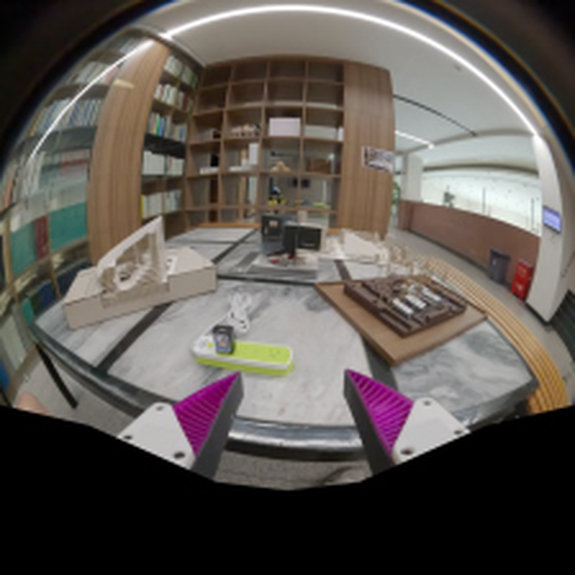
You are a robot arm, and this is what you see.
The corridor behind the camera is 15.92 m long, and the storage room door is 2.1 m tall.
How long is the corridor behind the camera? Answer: 15.92 m
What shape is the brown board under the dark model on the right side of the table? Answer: It is a flat, four-sided board, roughly rectangular.
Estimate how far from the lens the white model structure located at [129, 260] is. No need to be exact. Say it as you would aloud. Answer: sixty-one centimetres
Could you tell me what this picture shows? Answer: A gripper with two purple fingers faces a marble-topped table holding architectural-looking models and a green and white power strip, with tall wooden bookshelves behind it.
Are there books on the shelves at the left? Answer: Yes, the shelves on the left are filled with books.
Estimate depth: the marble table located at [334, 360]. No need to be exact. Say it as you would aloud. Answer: forty-five centimetres
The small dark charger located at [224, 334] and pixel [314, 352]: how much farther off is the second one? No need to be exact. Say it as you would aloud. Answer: eight centimetres
